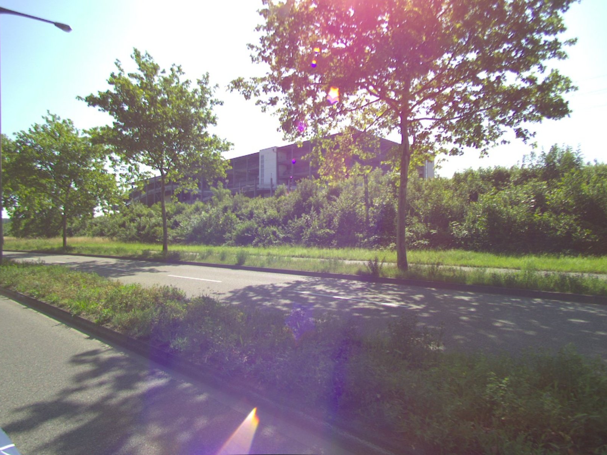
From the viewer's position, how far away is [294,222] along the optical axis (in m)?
32.0

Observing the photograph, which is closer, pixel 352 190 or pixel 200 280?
pixel 200 280

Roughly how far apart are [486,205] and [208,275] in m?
16.2

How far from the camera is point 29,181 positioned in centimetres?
3287

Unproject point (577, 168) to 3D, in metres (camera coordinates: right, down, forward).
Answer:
(16.48, -3.46, 24.15)

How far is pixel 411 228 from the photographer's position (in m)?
26.6

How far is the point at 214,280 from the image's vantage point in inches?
468

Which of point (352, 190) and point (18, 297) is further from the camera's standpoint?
point (352, 190)

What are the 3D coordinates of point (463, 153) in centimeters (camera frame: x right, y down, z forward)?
(556, -252, 1365)

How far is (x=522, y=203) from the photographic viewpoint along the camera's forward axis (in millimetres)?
21851

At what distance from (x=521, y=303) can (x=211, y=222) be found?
3575 cm

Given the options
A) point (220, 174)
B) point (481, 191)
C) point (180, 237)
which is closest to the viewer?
point (220, 174)

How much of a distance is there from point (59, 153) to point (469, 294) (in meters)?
36.7

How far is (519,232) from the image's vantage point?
20072 millimetres

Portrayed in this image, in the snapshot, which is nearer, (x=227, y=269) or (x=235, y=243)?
(x=227, y=269)

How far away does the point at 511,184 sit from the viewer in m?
26.4

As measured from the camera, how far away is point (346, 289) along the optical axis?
10.0m

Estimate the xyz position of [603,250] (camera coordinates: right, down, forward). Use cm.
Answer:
(1326, 99, 1785)

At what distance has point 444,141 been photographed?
1470cm

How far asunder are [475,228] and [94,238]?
5992 cm

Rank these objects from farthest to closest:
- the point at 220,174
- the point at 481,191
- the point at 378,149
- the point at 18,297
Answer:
the point at 481,191 → the point at 220,174 → the point at 378,149 → the point at 18,297

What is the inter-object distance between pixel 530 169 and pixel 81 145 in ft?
112

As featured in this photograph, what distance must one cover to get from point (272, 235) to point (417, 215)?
11868mm
